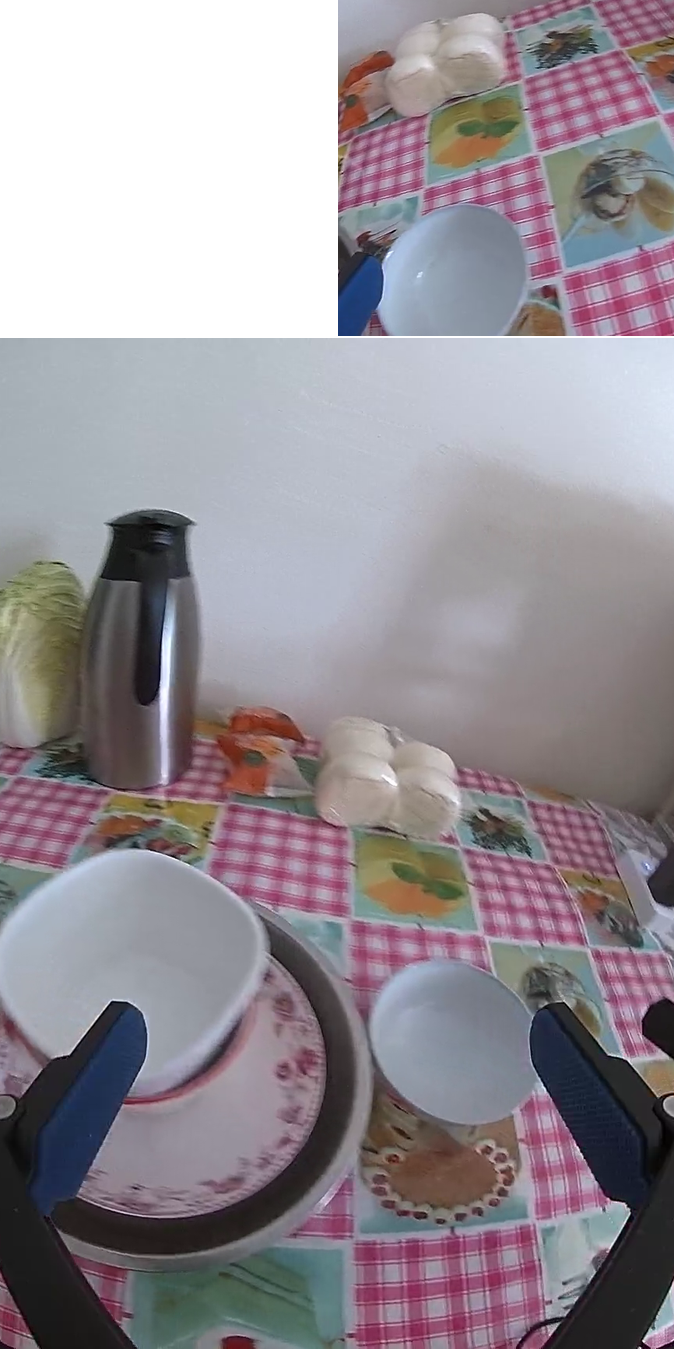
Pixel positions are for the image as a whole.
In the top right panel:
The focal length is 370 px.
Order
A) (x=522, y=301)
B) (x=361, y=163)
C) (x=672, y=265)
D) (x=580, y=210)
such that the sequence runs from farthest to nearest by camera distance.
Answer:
(x=361, y=163)
(x=580, y=210)
(x=672, y=265)
(x=522, y=301)

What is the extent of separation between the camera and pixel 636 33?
1.365 ft

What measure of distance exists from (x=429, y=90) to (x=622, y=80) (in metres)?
0.221

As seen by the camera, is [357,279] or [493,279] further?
[493,279]

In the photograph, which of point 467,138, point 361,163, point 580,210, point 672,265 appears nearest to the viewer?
point 672,265

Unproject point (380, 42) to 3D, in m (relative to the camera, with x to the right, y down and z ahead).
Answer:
(-0.224, -0.217, 0.594)

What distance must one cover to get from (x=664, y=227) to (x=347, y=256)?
0.250m

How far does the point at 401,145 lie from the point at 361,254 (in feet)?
1.087

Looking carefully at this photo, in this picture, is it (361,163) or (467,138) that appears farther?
(361,163)

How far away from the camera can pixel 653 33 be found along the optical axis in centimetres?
40.4

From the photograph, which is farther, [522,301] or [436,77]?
[436,77]

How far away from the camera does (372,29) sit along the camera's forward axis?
0.573 meters

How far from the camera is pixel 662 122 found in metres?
0.316

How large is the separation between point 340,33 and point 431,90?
291 millimetres

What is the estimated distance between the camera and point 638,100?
13.48 inches

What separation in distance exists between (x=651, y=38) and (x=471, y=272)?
335 millimetres

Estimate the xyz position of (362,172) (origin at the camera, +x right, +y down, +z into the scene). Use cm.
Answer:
(-17.5, 0.7, 42.4)

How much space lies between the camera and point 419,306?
10.13 inches

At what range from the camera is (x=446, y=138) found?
0.404 metres

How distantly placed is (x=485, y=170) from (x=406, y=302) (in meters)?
0.153

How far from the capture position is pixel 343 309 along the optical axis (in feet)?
0.286

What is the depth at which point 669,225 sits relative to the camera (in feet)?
0.846

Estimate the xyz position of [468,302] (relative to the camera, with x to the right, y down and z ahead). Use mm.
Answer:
(-28, 97, 253)
